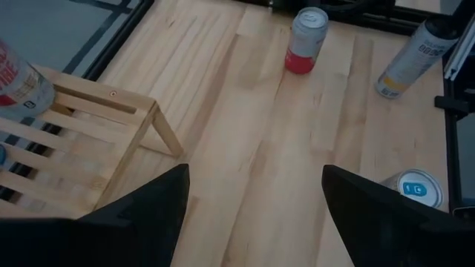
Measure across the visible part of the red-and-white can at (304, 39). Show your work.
Actual size ≈ 6.0 cm
Edge pixels: (291, 36), (322, 44)
Apparent size = √((322 − 291)² + (44 − 36)²) = 32 px
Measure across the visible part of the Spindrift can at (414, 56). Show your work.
Actual size ≈ 5.7 cm
Edge pixels: (404, 46), (427, 69)
Apparent size = √((427 − 404)² + (69 − 46)²) = 33 px
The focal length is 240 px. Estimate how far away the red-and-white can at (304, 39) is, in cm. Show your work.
Distance from the camera = focal length × actual size / apparent size = 240 × 6.0 / 32 = 45.0 cm
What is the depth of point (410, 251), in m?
0.06
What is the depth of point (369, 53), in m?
0.56
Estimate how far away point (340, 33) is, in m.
0.59
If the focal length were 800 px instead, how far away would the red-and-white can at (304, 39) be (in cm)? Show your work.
Distance from the camera = focal length × actual size / apparent size = 800 × 6.0 / 32 = 150.0 cm
